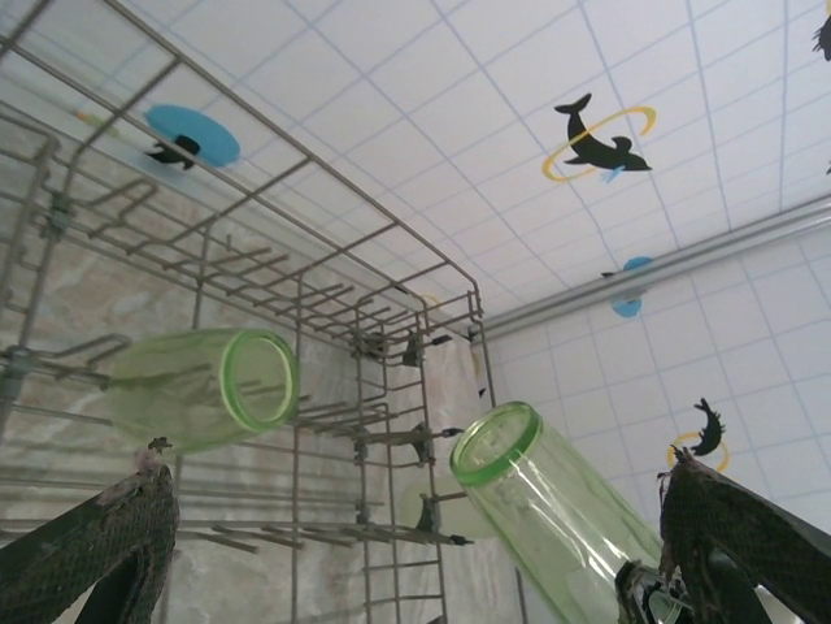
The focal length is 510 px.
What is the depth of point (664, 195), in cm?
66.6
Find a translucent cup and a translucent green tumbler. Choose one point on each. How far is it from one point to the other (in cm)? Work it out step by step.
Translucent cup: at (200, 389), depth ≈ 28.3 cm
Translucent green tumbler: at (569, 532), depth ≈ 27.6 cm
Difference across the image ≈ 21.8 cm
Depth difference = 28.3 − 27.6 = 0.7 cm
Straight-line distance = √(difference across the image² + depth difference²) = √(21.8² + 0.7²) = 21.8 cm
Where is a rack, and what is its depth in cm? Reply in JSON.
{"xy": [101, 228], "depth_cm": 34.0}
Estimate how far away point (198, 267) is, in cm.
46.7
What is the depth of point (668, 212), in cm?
70.3
